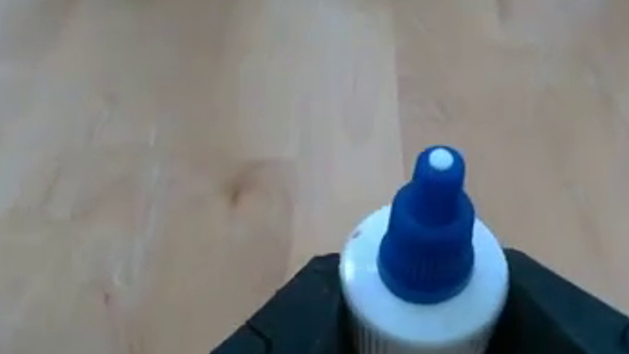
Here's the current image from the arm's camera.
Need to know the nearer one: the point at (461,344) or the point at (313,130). the point at (461,344)
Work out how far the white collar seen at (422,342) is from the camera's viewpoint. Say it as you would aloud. eight centimetres
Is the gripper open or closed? Closed around a bottle
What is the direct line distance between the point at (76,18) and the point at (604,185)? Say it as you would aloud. thirty centimetres
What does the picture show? A white bottle top with a blue nozzle sits between dark gripper fingers above a light wooden surface.
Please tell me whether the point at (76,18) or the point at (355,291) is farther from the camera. the point at (76,18)
